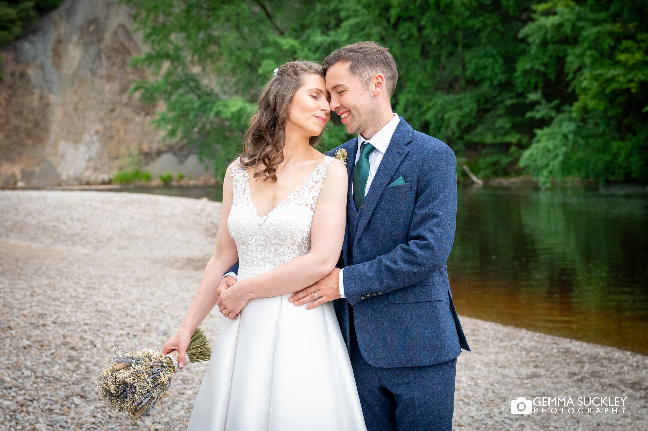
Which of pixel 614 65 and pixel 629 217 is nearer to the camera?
pixel 629 217

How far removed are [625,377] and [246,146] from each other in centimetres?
421

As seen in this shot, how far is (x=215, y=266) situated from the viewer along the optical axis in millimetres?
2371

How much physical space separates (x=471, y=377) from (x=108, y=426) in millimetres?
2974

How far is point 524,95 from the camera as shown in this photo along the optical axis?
1005 inches

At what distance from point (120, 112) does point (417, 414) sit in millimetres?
33881

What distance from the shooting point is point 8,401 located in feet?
12.0

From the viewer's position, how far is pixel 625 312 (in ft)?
21.9

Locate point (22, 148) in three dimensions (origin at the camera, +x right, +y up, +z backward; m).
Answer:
(-17.28, 3.85, -31.22)

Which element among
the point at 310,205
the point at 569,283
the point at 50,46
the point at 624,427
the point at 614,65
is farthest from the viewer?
the point at 50,46

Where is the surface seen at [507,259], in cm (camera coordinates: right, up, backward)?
(328, -79, -973)

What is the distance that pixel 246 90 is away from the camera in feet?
81.1

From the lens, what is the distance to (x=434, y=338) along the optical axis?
212 centimetres

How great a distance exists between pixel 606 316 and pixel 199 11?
22662 mm

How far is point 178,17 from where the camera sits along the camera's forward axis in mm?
24391

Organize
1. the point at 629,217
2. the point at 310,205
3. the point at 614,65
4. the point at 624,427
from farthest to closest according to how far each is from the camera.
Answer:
the point at 614,65
the point at 629,217
the point at 624,427
the point at 310,205

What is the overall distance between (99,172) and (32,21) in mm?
9382

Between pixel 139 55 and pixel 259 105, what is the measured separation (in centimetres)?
3216

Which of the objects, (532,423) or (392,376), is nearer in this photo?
(392,376)

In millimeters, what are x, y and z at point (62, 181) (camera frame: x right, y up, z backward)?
(-15258, 1997, -31797)

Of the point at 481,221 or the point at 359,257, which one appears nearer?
the point at 359,257

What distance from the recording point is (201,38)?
80.6ft

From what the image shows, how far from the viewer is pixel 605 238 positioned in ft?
35.7
